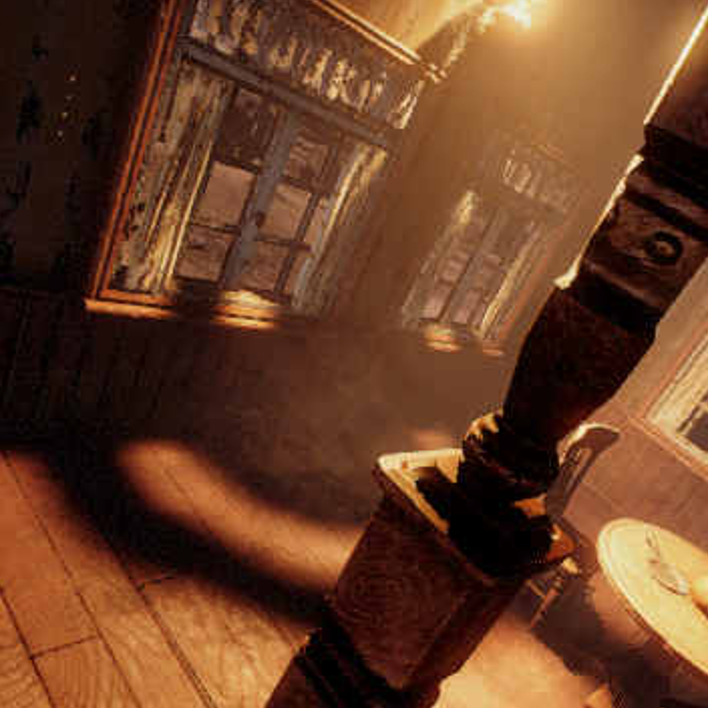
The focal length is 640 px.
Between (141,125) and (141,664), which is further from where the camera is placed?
(141,125)

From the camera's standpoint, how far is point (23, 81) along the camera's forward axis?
108 inches

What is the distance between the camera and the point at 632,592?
2993 mm

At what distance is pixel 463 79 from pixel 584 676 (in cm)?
361

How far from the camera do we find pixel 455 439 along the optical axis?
5773mm

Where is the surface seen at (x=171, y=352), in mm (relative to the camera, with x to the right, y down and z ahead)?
(-976, 29, 3749)

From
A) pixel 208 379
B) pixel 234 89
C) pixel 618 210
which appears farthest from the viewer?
pixel 208 379

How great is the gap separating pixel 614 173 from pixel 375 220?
257 cm

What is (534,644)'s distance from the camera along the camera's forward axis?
142 inches

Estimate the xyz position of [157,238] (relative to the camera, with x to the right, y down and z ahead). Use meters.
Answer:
(-0.91, -0.52, 3.34)

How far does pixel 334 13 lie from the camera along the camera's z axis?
10.5 feet

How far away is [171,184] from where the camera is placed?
10.7 feet

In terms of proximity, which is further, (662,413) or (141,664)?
(662,413)

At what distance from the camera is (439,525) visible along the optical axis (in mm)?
1221

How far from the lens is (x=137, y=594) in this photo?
9.38 feet

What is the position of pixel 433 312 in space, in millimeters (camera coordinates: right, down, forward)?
(1698, -759, 13349)

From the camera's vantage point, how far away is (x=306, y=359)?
4.41m

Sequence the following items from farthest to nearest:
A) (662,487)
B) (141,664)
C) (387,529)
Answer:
(662,487)
(141,664)
(387,529)

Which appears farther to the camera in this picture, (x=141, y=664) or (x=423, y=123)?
(x=423, y=123)

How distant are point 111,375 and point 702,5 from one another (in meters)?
4.73

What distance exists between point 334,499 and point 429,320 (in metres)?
1.71

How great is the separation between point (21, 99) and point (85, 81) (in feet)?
0.81

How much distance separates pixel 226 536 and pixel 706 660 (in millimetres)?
2501
